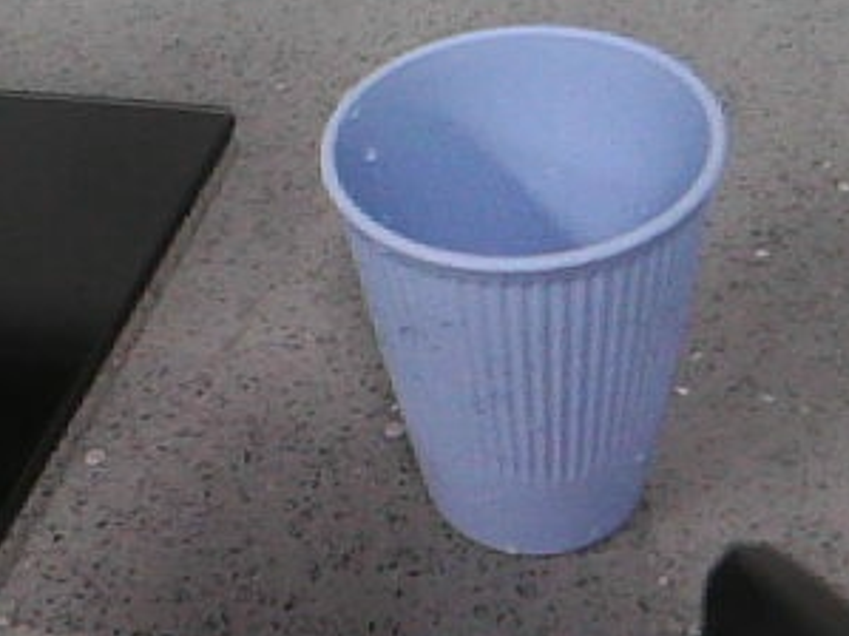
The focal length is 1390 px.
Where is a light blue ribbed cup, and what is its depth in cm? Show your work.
Pixel: (521, 177)
Edges: (444, 514), (551, 25)
Span in the image = sqrt((551 - 444)^2 + (514 - 25)^2) = 501 px
Physical span: about 11.8 cm
Distance = focal length * physical span / span in the image = 1390 * 11.8 / 501 = 32.7 cm
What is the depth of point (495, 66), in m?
0.32
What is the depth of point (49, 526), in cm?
36.4
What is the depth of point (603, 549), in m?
0.34
